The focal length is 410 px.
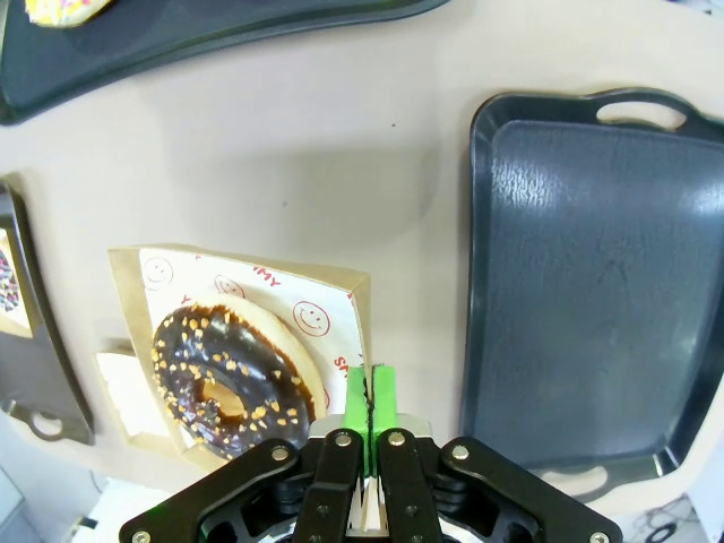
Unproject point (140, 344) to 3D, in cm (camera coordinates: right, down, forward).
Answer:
(-10.9, 3.1, 17.9)

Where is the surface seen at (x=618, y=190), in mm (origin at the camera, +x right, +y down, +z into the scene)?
(204, -72, 278)

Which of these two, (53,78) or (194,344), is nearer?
(194,344)

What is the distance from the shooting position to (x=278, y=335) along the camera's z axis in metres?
0.14

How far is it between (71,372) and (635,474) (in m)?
0.72

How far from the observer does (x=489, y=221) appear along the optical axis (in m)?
0.30

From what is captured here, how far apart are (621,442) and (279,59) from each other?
19.89 inches

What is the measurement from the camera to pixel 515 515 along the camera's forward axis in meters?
0.07

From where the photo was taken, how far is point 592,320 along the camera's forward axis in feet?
1.05

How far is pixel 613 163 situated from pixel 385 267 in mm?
207

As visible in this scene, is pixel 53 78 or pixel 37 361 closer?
pixel 53 78

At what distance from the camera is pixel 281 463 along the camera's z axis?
9.1 centimetres

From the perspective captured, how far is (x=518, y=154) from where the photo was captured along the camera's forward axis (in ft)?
0.93

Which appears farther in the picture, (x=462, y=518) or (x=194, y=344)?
(x=194, y=344)

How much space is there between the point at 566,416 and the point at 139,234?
18.05 inches

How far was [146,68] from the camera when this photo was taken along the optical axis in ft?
0.97

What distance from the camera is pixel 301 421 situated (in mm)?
143
